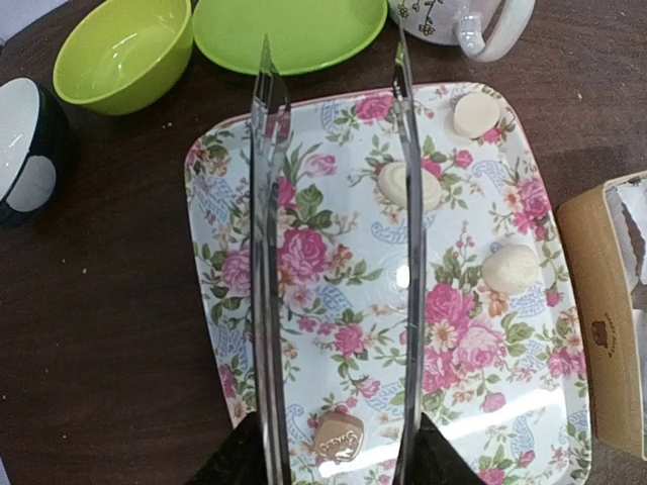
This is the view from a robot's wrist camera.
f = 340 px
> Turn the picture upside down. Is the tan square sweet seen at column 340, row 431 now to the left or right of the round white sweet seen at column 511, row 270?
right
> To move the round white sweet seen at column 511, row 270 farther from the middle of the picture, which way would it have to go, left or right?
right
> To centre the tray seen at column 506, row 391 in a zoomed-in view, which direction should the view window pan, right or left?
right
